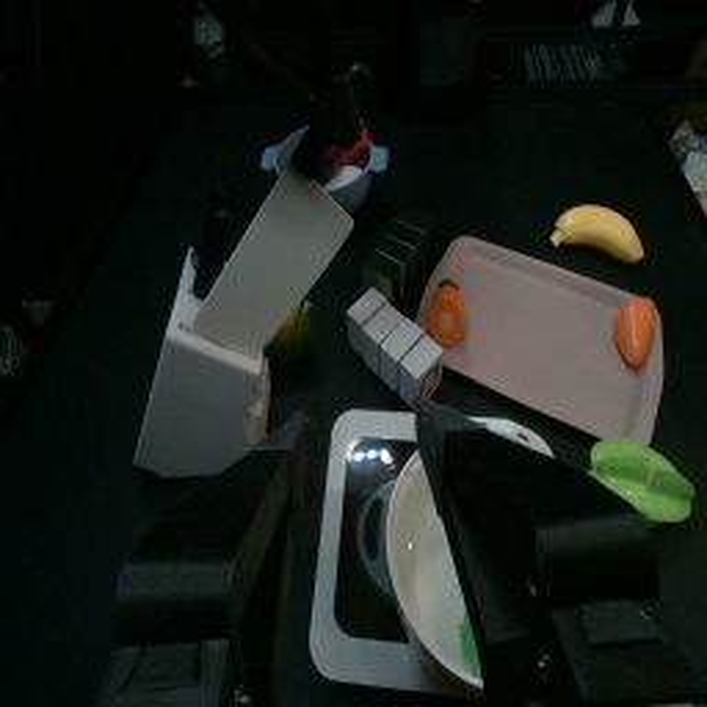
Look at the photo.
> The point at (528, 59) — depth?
Approx. 0.844 metres.
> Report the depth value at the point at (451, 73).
Approx. 0.738 metres.
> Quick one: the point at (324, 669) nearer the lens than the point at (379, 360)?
Yes.
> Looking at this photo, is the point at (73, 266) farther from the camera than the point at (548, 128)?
No.
